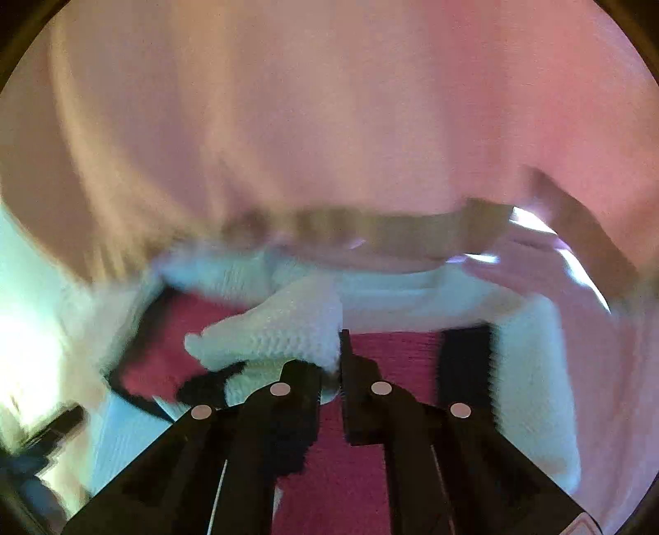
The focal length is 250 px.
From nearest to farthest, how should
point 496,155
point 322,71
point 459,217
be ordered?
point 322,71, point 496,155, point 459,217

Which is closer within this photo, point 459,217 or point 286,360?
point 286,360

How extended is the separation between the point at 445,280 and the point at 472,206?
80mm

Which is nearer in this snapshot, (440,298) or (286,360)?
(286,360)

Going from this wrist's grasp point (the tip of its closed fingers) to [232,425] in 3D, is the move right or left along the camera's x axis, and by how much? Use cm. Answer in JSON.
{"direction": "left", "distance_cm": 3.6}

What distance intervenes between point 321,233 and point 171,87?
215mm

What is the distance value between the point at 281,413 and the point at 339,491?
91mm

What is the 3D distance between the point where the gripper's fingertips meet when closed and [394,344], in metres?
0.069

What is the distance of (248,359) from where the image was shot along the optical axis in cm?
11.8

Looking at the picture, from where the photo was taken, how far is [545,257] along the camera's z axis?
20.7 cm

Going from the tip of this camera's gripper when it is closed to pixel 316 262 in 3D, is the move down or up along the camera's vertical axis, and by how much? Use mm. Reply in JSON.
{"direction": "up", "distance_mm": 50}

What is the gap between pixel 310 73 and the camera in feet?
0.444

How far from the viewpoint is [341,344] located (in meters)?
0.116

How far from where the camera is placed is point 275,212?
0.246 meters

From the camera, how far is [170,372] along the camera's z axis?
180 mm

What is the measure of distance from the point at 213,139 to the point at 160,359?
206 millimetres

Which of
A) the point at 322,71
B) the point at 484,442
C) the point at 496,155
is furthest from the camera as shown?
the point at 496,155

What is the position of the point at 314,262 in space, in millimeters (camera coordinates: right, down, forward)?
(-16, -14, 252)

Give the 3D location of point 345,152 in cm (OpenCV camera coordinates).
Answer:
(1.2, -9.9, 18.4)

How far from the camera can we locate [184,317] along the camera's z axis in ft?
0.740

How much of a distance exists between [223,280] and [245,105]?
176mm

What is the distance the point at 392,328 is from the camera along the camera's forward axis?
0.618ft

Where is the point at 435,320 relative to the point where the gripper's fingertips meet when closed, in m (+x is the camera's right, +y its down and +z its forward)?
(0.082, -0.002, 0.057)

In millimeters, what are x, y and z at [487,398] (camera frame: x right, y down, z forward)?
(107, 82, 133)

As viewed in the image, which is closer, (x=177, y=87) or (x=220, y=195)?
(x=177, y=87)

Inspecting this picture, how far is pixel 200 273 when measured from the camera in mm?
268

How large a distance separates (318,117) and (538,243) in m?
0.270
